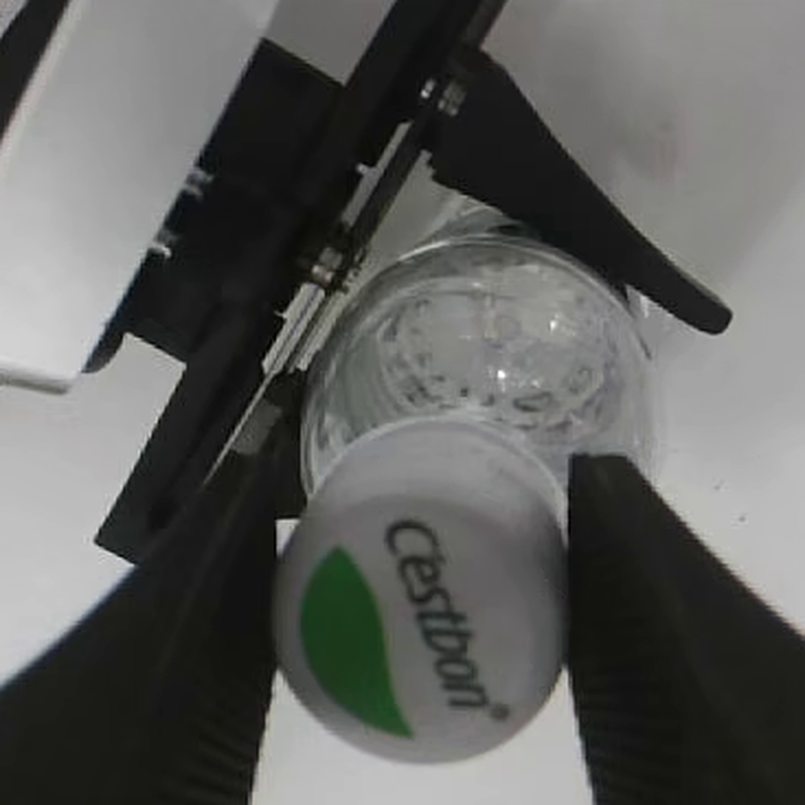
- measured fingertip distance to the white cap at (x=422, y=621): 47 mm
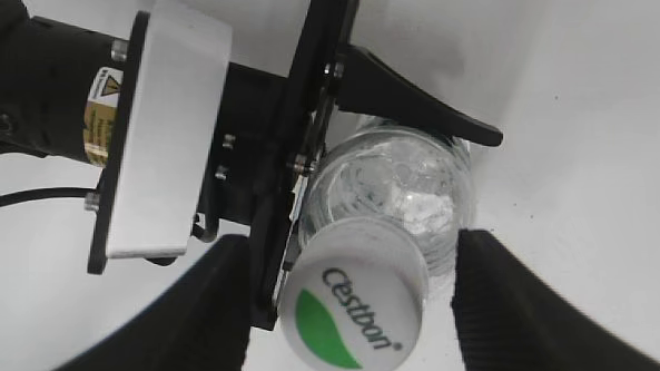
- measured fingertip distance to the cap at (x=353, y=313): 40 mm
